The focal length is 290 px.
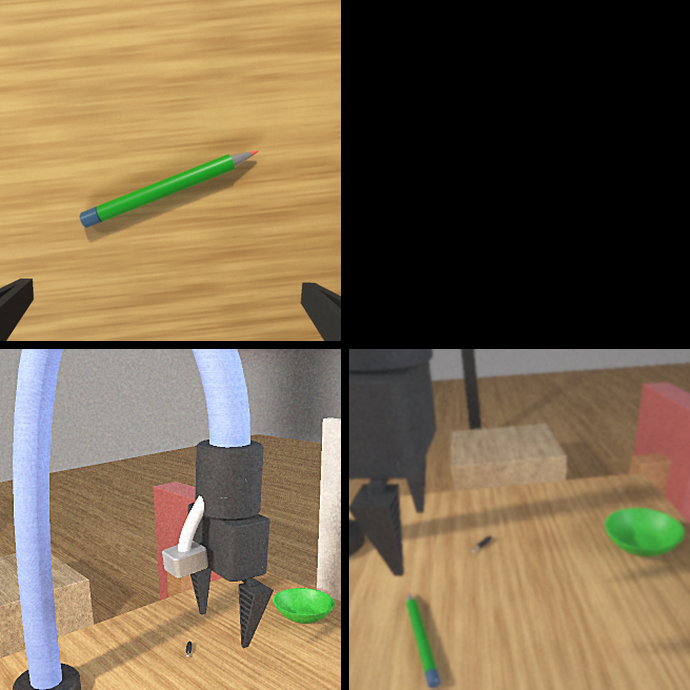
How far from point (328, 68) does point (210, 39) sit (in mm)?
86

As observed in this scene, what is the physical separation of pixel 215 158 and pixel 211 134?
18 millimetres

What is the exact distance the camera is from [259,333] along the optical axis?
0.748 feet

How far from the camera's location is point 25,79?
0.668 feet

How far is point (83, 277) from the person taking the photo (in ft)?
0.72

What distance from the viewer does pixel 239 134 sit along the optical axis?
0.21 meters

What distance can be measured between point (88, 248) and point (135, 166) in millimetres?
70

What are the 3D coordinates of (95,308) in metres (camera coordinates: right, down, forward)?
(-0.057, 0.105, 0.222)

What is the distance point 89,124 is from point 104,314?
14.3 centimetres

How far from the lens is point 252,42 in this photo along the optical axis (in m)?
0.21

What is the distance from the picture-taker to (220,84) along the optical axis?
0.21m

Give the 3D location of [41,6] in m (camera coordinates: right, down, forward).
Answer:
(-0.088, -0.112, 0.199)

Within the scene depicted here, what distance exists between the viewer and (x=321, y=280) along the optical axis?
22.6 centimetres

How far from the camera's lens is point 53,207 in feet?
0.70

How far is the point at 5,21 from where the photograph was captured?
19.9cm

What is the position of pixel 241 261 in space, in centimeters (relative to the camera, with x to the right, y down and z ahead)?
(5.4, 6.9, 22.2)

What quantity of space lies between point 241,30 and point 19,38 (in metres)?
0.15
